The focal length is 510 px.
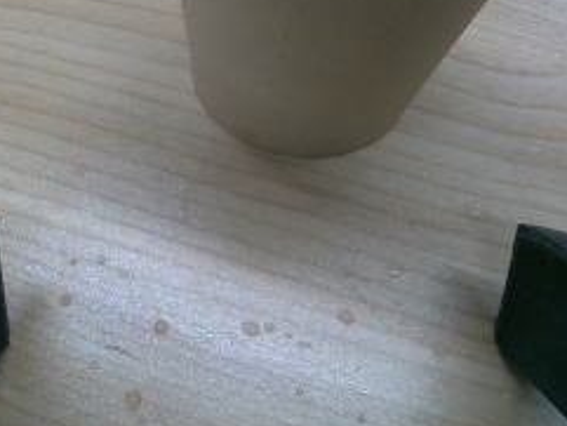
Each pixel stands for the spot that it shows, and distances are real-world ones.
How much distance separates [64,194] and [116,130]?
0.063ft

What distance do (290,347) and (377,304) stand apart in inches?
0.76

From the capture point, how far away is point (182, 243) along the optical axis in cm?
10.3

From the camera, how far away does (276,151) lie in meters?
0.115

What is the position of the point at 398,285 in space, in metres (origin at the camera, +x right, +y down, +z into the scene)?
(0.022, 0.014, 0.106)

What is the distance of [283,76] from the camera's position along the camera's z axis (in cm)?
9.0

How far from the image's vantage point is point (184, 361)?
0.094m

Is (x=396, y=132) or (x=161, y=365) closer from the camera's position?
(x=161, y=365)

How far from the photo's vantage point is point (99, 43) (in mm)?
124

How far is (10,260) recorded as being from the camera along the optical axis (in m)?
0.097

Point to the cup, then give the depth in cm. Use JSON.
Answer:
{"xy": [332, 34], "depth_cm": 7.8}

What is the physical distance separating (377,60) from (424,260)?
0.044 meters

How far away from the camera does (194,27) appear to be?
9.6cm

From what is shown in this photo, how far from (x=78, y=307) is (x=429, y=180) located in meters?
0.079

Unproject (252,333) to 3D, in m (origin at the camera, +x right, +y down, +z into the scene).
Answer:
(-0.006, 0.023, 0.098)

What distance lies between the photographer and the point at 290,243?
107mm

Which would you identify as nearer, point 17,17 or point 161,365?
point 161,365
